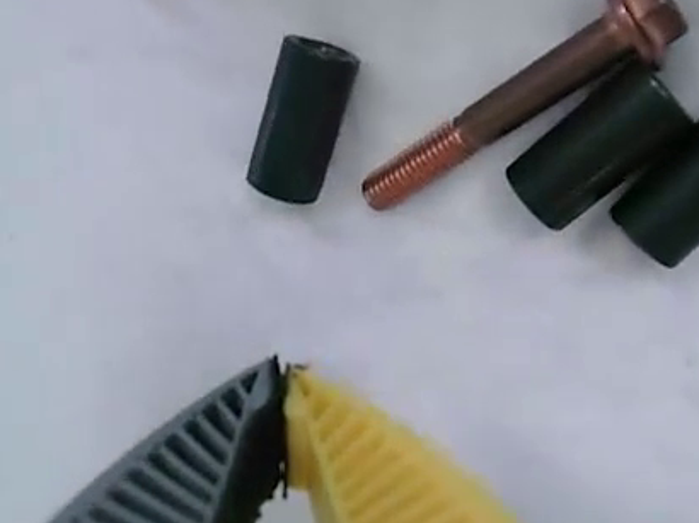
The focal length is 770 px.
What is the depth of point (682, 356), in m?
0.18
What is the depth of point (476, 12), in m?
0.17
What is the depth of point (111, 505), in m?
0.10
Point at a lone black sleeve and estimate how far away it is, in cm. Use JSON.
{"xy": [302, 118], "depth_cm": 17.3}
